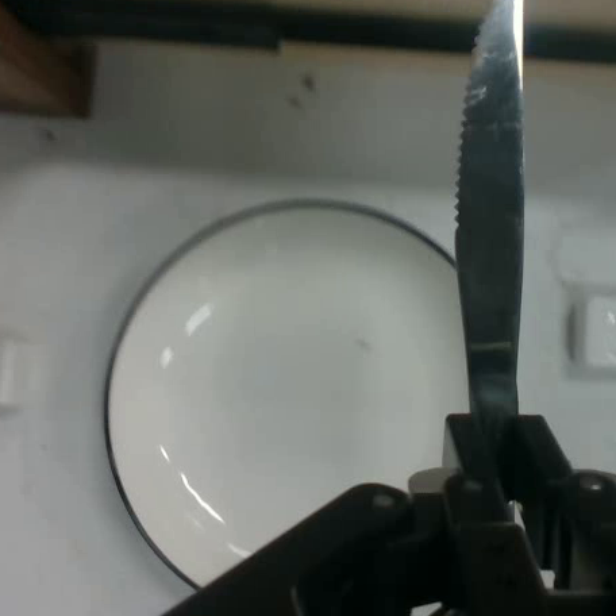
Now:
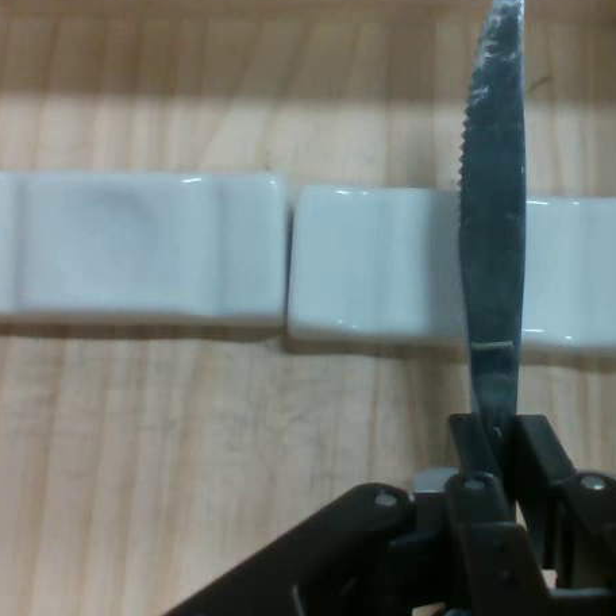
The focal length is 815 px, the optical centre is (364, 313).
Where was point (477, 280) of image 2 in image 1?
moved
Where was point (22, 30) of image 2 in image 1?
out of view
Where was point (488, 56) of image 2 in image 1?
moved
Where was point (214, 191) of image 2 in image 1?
out of view
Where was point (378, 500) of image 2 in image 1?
on the gripper
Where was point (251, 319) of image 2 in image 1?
out of view
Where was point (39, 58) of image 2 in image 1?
out of view
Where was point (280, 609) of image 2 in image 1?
on the gripper
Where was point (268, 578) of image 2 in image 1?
on the gripper
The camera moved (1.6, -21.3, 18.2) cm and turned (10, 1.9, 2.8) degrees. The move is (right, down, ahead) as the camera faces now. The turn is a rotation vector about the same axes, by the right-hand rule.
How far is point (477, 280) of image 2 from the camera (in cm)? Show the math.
Same point in image 1: it moved, so can't triangulate
Depth by eye: about 17.8 cm
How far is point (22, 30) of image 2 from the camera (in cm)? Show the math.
Same point in image 1: out of view, so can't triangulate
Depth by eye: about 28.6 cm
